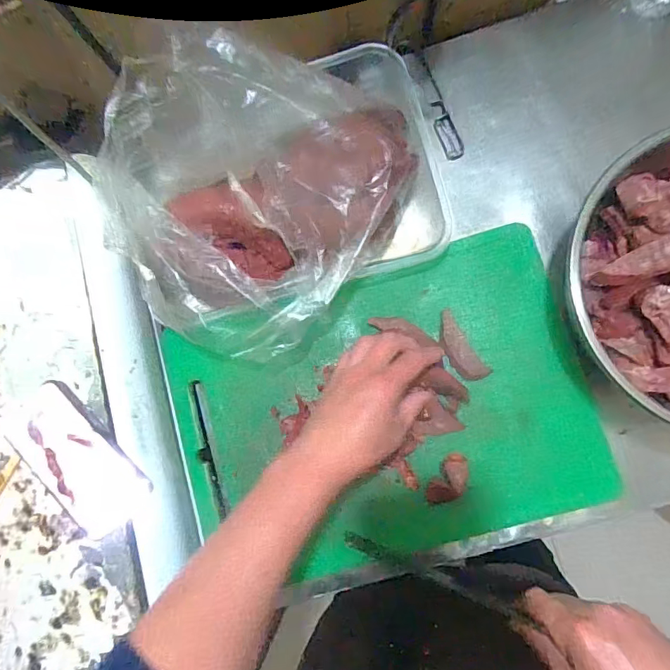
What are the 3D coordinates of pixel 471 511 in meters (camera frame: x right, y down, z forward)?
(0.149, 0.193, 0.499)

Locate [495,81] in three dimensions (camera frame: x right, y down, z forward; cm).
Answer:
(20.1, -31.8, 57.4)

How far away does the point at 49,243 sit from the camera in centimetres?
51.0

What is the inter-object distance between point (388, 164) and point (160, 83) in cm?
23.1

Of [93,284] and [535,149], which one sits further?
[535,149]

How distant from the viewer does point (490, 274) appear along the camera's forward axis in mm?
527

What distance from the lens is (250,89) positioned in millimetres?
438

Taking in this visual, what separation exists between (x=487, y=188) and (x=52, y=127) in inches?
20.21

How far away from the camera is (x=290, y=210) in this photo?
1.569ft

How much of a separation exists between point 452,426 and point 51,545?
0.44 meters

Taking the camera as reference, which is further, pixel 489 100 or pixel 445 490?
pixel 489 100

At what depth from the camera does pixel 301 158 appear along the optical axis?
46.8 centimetres

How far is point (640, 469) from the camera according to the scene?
50.67 inches

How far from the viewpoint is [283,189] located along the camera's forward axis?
0.47m

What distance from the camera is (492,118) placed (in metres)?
0.57

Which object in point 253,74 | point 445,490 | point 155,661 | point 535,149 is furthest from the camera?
point 535,149

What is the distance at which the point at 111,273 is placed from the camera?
0.52m

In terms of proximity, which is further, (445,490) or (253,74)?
(445,490)

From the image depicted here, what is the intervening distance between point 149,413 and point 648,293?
54.4 cm

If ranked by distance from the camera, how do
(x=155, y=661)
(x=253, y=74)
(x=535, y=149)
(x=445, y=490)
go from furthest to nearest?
(x=535, y=149)
(x=445, y=490)
(x=253, y=74)
(x=155, y=661)

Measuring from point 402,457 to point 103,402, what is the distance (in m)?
0.33

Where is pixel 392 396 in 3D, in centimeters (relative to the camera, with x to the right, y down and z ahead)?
(5.2, 5.6, 41.3)

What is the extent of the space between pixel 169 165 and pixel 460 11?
401 millimetres
